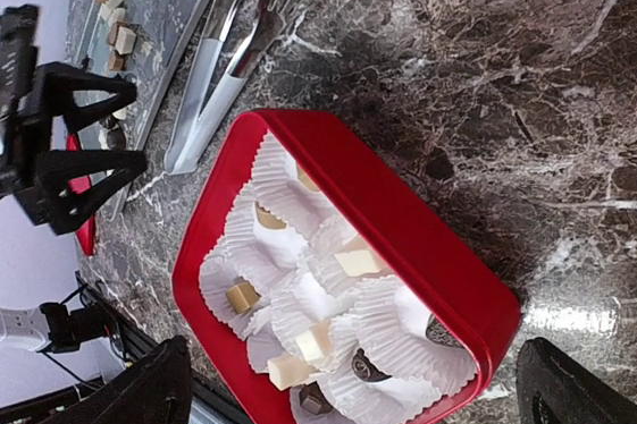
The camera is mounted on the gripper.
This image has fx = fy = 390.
Prompt: lateral delta fingertips to the red box at 450,279
(A) left: 42 mm
(B) right: 42 mm
Response: B

Prompt: lateral delta fingertips to the chocolate at 367,372
Give it in mm.
Response: right: 8 mm

Prompt: I'd like the distance from the camera to the red box at 450,279.
(A) 94 mm
(B) 162 mm
Response: B

Prompt: How far past the fingertips, in the pointing direction, is the chocolate at 367,372?
(A) 26 mm
(B) 79 mm
(C) 45 mm
Response: B

